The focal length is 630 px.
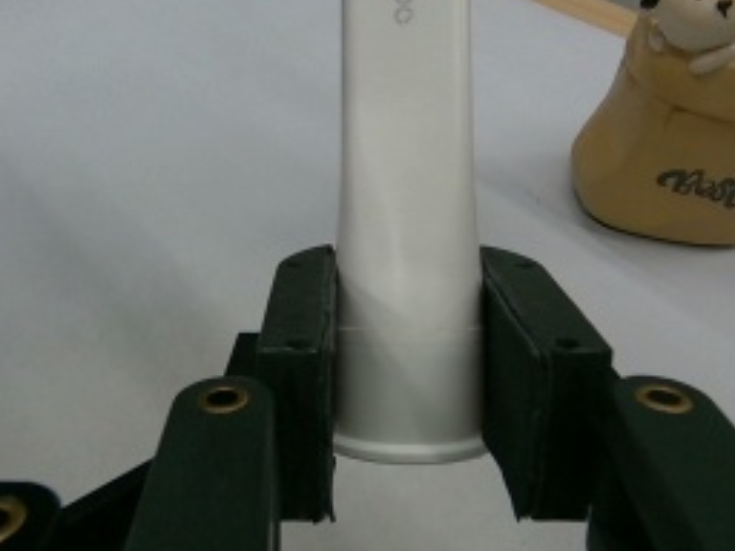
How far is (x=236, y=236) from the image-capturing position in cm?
24.2

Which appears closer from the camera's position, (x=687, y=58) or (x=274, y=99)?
(x=687, y=58)

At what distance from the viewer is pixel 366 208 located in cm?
7.8

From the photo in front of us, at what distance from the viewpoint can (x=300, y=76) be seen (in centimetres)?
33.2

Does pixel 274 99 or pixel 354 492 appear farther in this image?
pixel 274 99

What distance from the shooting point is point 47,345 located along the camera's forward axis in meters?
0.200

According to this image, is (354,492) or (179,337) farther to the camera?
(179,337)

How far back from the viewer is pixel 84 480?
170 mm

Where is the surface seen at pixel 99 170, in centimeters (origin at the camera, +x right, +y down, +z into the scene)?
(-11.6, -4.5, 26.5)

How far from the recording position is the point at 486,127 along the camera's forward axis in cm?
30.7

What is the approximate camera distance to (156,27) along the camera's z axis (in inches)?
14.28

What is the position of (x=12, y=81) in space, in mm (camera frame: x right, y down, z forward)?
(-183, -100, 311)

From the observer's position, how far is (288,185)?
0.874ft

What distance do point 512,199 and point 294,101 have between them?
12.2 centimetres

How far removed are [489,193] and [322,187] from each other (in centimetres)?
7.2

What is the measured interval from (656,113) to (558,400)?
0.605 feet

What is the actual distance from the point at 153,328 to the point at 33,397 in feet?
0.136
